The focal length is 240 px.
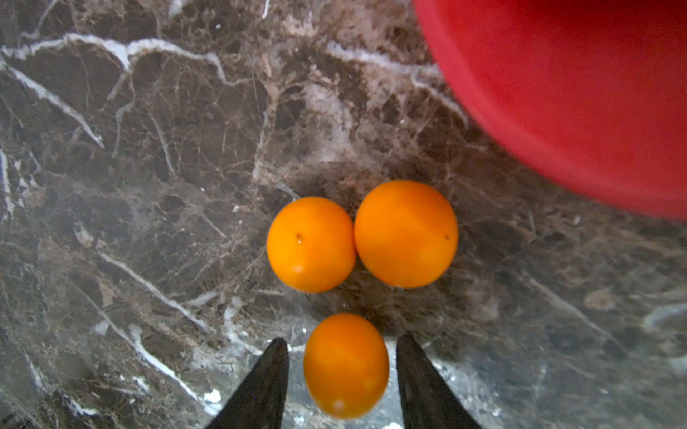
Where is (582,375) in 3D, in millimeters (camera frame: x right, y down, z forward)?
(89, 56, 89)

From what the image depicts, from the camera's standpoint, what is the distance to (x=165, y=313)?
5.42 inches

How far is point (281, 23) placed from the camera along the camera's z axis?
0.325 feet

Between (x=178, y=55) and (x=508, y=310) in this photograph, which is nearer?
(x=508, y=310)

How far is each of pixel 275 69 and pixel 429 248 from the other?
9.2 centimetres

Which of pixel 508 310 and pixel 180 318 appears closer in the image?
pixel 508 310

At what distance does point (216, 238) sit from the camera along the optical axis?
12.2 cm

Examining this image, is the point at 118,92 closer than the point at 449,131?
No

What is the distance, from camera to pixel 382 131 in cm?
9.5

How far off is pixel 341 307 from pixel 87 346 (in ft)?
0.60

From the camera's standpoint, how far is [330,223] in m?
0.08

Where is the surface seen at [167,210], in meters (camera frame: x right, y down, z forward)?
(-0.092, -0.001, 0.127)

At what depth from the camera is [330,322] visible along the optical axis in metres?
0.09

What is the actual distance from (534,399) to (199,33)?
0.662 ft

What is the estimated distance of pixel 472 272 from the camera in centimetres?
9.4

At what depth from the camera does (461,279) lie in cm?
9.5

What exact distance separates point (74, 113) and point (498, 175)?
216 mm

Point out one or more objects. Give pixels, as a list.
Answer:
- bowl (576,93)
